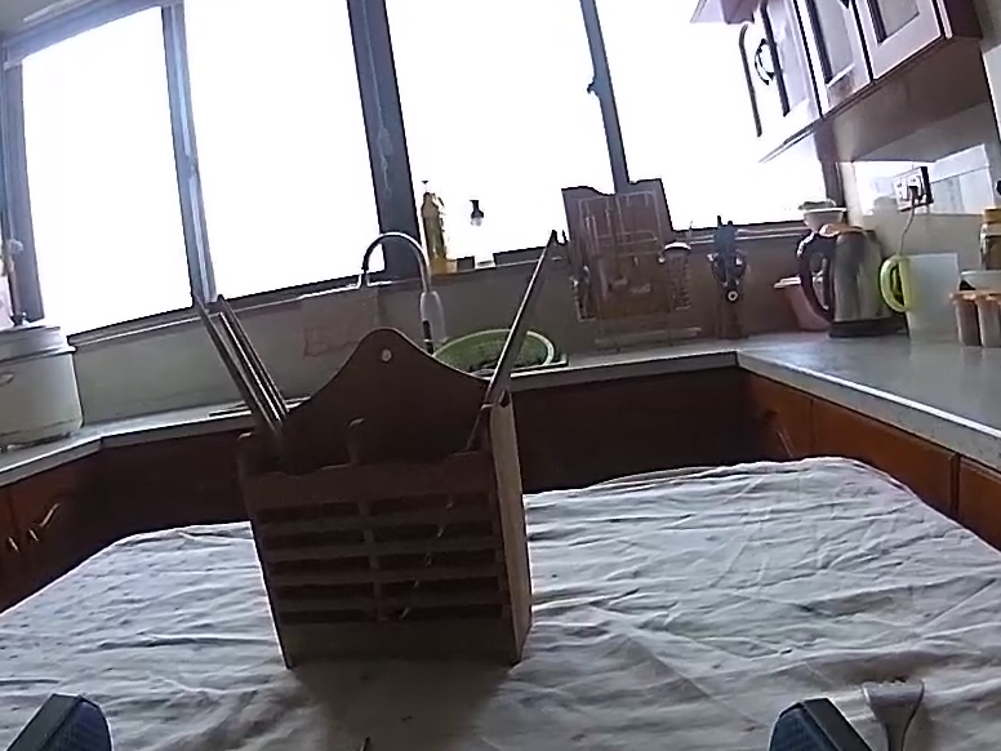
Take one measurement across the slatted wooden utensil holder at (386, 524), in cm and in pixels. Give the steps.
Physical size ~ 19.2 cm
Edge pixels: (371, 332), (395, 657)
Size in pixels = sqrt((395 - 371)**2 + (657 - 332)**2) = 326 px
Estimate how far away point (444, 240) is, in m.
2.11
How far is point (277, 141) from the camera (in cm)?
233.1
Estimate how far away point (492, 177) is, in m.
2.24
